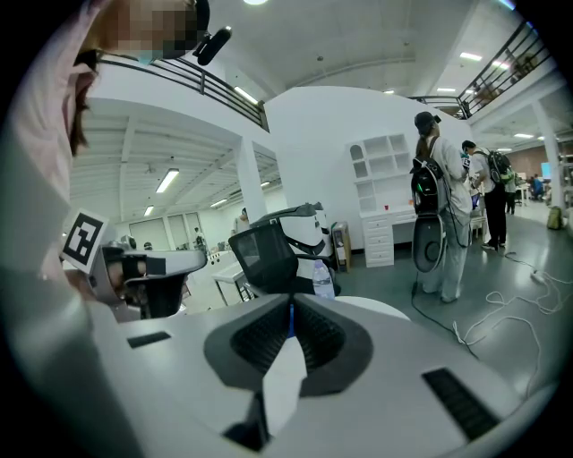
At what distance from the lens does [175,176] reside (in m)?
2.487

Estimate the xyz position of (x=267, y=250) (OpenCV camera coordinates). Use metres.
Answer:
(-0.200, 0.183, 1.060)

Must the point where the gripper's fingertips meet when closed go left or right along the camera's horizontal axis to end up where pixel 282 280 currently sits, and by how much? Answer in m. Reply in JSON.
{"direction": "left", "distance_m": 0.074}

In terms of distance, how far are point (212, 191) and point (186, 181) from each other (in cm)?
157.9

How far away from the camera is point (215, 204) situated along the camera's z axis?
195.12 inches

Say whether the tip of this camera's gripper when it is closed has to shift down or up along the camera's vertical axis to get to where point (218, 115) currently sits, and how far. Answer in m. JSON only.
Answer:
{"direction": "up", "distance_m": 1.554}

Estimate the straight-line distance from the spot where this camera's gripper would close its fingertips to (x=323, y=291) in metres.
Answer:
0.380

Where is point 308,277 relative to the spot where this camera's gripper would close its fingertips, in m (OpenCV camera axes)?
(0.154, 0.408, 1.072)

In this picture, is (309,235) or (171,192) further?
(171,192)

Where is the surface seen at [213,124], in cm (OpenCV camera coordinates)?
(-98.6, -128.6, 130.2)

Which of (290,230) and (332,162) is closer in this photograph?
(290,230)

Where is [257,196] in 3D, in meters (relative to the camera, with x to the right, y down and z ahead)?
(-0.501, -0.445, 1.876)

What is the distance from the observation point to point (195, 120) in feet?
3.640

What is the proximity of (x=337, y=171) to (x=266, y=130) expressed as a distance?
186.4cm

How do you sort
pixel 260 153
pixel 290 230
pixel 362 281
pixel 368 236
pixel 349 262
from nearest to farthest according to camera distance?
pixel 290 230 < pixel 362 281 < pixel 368 236 < pixel 349 262 < pixel 260 153

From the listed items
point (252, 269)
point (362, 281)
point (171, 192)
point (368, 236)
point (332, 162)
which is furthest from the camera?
point (171, 192)

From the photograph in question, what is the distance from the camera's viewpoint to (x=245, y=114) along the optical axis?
2.116 meters

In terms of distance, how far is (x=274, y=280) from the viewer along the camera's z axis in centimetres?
100.7

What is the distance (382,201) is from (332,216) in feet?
2.862

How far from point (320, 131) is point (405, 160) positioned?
1.483m

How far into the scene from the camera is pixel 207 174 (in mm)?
2811

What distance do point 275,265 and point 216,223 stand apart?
17.570 feet

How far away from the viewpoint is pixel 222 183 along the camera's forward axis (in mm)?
4125

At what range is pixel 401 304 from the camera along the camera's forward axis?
935 millimetres

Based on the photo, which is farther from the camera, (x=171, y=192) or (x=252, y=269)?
(x=171, y=192)

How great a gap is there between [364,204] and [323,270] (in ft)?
6.186

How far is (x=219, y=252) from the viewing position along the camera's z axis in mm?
3929
